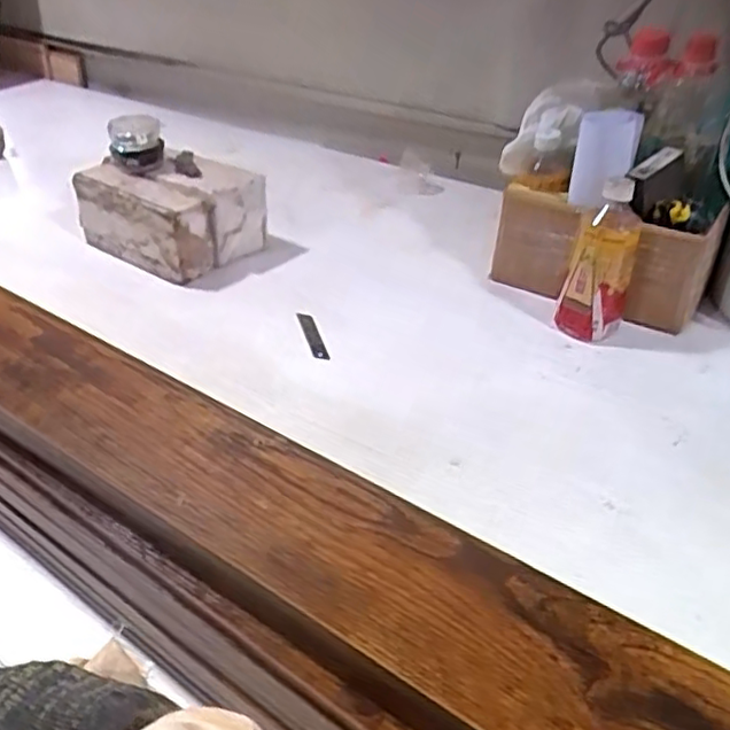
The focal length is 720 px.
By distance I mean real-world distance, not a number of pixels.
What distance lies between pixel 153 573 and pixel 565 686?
0.246 metres

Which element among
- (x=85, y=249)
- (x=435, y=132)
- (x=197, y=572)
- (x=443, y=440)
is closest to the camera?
(x=197, y=572)

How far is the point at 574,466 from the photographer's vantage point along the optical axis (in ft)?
2.158

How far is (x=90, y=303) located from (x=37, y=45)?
112.8 centimetres

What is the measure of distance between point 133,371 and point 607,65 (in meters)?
0.782

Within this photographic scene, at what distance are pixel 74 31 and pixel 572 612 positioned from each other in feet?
5.857

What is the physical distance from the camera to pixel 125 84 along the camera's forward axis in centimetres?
169.7

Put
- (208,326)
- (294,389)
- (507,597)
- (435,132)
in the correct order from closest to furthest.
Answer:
1. (507,597)
2. (294,389)
3. (208,326)
4. (435,132)

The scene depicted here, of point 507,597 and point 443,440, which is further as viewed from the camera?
point 443,440

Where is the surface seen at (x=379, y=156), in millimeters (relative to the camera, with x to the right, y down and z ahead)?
(28, -411, 1413)

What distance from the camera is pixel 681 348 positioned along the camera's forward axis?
83.2 centimetres

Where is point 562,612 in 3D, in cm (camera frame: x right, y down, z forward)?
(10.3, 12.8, 37.8)

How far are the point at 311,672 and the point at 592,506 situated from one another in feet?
1.094

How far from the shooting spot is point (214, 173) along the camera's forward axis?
955mm

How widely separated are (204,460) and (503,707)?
23.2 centimetres

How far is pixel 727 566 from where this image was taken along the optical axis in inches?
22.89

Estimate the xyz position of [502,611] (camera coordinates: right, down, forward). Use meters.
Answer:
(0.071, 0.127, 0.377)

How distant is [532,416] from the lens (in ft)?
2.388

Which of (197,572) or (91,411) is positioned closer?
(197,572)

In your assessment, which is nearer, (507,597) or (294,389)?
(507,597)

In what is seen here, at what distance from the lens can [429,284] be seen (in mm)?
971

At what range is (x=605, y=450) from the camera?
2.202ft

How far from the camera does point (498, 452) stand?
0.680 meters
